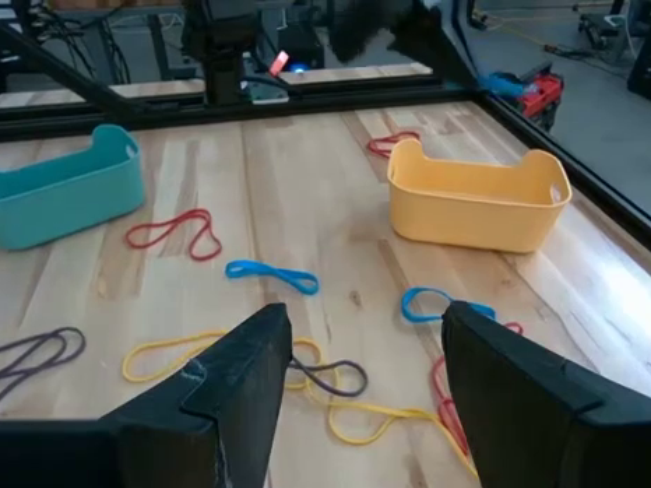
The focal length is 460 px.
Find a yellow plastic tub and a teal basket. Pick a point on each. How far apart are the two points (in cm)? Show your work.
Yellow plastic tub: at (477, 204), depth ~ 37.2 cm
Teal basket: at (32, 203), depth ~ 39.1 cm
Difference in the image plane ~ 37.8 cm
Depth difference = 39.1 - 37.2 = 1.9 cm
Distance = sqrt(difference in the image plane**2 + depth difference**2) = sqrt(37.8**2 + 1.9**2) = 37.8 cm
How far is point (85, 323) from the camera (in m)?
0.347
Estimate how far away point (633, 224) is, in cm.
42.8
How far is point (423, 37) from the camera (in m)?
0.361
